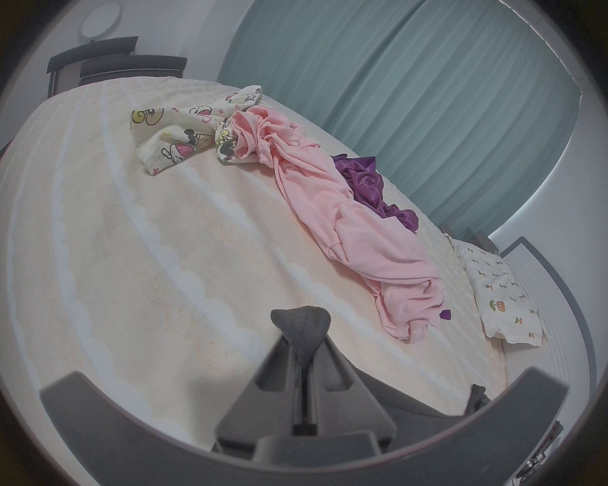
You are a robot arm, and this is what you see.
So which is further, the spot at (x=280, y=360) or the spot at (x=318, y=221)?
the spot at (x=318, y=221)
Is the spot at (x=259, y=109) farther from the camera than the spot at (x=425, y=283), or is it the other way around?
the spot at (x=259, y=109)
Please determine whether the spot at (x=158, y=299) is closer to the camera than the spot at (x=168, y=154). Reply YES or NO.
YES
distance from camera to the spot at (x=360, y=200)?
0.247 m
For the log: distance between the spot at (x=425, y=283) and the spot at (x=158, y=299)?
0.239 m
